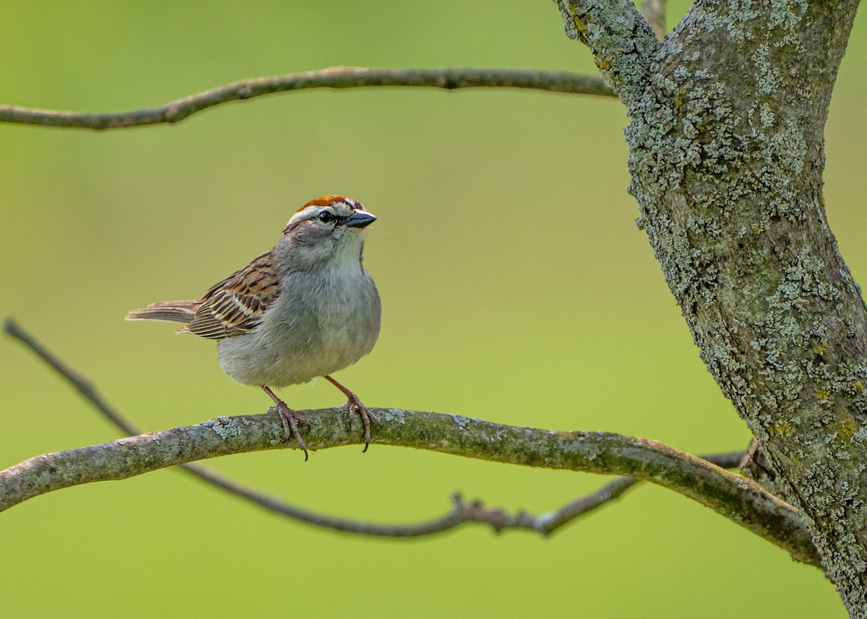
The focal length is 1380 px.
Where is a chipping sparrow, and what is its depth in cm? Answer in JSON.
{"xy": [293, 308], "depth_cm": 46.8}
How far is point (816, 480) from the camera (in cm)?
35.0
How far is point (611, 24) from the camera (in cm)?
35.4
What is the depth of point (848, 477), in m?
0.35
